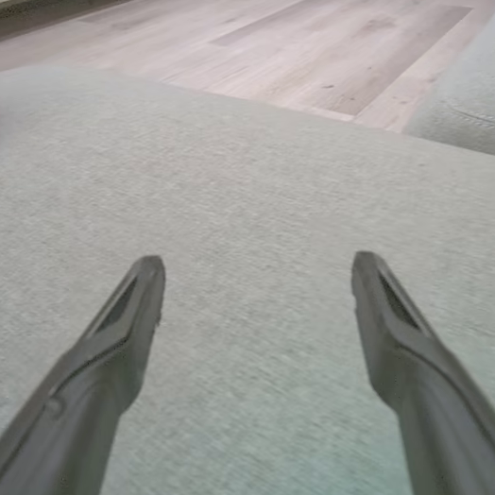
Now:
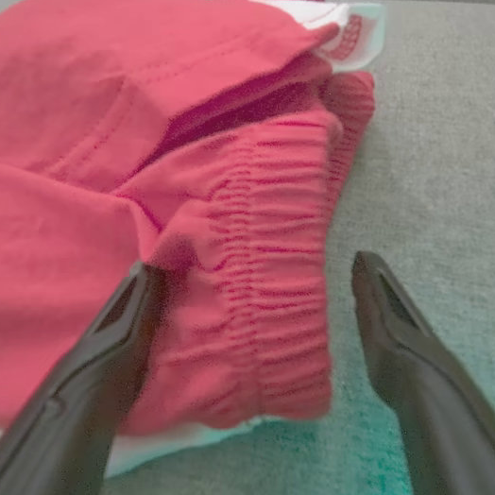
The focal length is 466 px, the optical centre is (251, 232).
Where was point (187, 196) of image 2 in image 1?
out of view
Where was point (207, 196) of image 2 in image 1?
out of view
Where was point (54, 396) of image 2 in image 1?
on the gripper
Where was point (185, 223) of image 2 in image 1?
out of view
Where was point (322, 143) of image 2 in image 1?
out of view
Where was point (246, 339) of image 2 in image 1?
out of view
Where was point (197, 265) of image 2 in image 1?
out of view
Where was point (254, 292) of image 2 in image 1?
out of view
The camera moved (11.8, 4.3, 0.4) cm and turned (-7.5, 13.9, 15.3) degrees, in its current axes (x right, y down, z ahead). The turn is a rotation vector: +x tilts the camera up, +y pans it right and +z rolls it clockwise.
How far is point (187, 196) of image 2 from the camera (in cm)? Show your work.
Match in image 1: out of view, so can't triangulate
Depth by eye ≈ 9.9 cm
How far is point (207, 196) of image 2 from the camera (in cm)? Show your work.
Match in image 1: out of view, so can't triangulate
Depth by eye ≈ 9.5 cm
